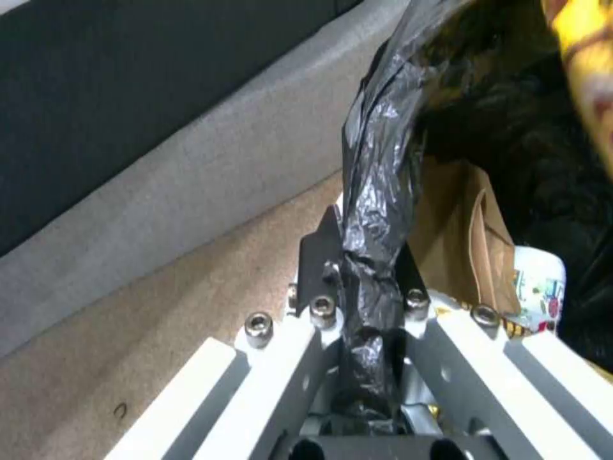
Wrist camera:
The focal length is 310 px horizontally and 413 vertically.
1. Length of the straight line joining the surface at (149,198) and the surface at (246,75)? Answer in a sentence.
Going straight from the surface at (149,198) to the surface at (246,75) covers 140 millimeters.
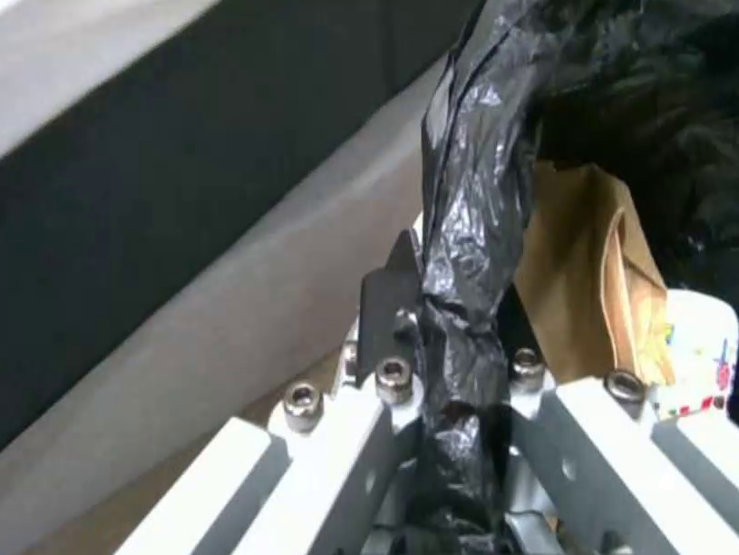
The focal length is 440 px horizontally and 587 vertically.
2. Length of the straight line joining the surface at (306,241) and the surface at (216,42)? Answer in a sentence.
Going straight from the surface at (306,241) to the surface at (216,42) covers 130 millimeters.
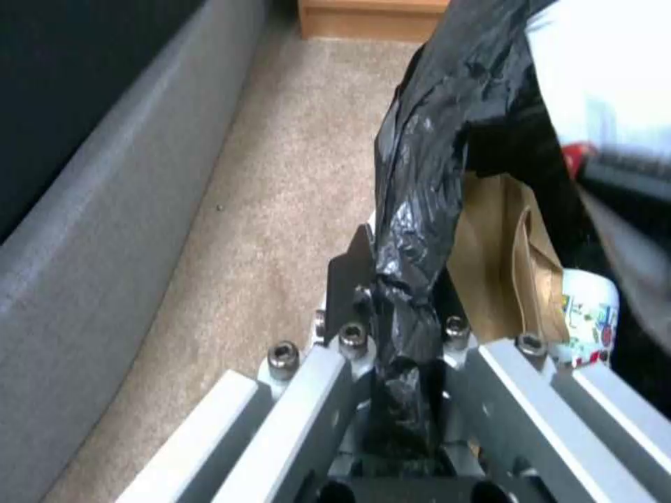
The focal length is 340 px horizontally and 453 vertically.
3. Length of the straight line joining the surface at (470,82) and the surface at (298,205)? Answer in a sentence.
Going straight from the surface at (470,82) to the surface at (298,205) covers 431 millimeters.
